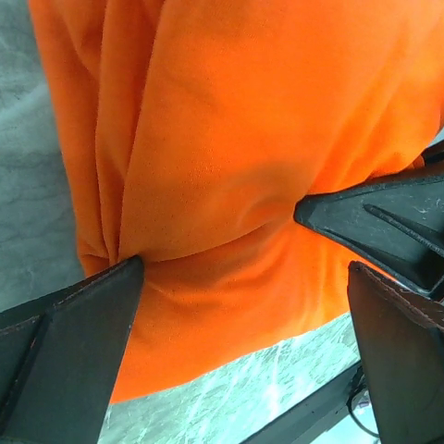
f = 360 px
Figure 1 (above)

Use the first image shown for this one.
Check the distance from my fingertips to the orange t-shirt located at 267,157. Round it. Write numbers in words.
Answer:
Five centimetres
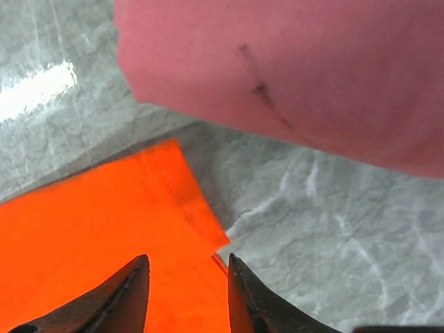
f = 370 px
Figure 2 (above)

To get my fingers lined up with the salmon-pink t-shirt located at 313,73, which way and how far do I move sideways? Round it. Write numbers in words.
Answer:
Right by four centimetres
